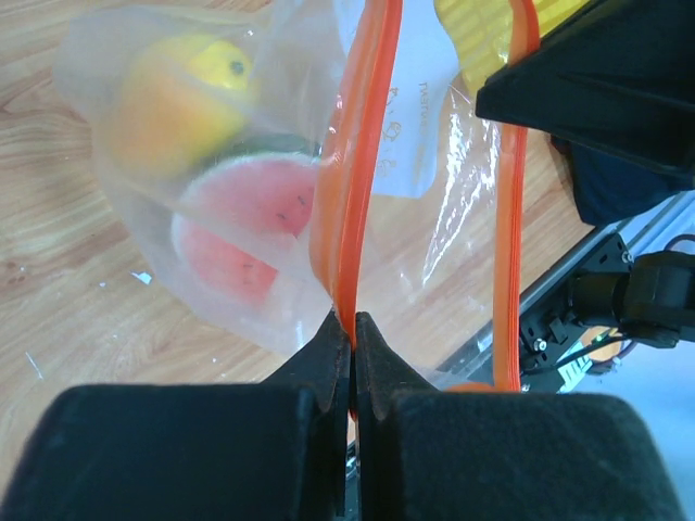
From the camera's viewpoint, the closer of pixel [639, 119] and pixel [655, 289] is pixel [639, 119].
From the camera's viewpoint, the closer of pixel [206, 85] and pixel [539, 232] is pixel [206, 85].
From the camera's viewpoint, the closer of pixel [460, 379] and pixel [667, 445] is pixel [460, 379].
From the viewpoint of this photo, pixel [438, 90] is forty-three centimetres away.
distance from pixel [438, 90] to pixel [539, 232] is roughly twenty centimetres
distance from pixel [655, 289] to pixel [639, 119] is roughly thirty-one centimetres
